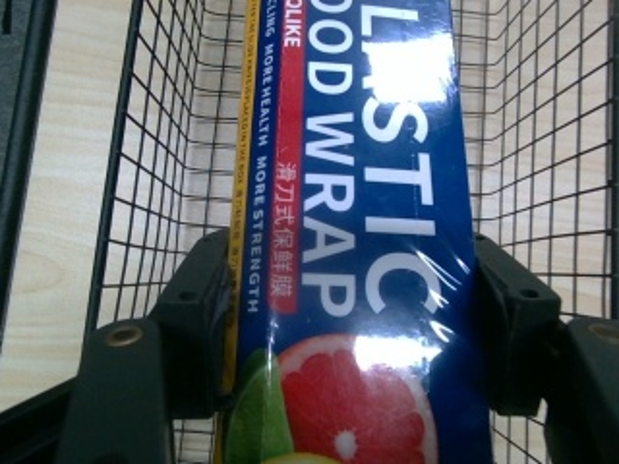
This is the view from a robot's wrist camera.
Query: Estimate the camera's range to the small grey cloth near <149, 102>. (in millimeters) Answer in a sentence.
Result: I can't tell, because I don't see any small grey cloth.
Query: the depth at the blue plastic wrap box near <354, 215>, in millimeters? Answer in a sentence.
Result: Judging by eye, the blue plastic wrap box near <354, 215> is 82 mm from the camera.
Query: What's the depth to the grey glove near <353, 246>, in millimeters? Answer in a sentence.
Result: The camera can't see the grey glove from here.
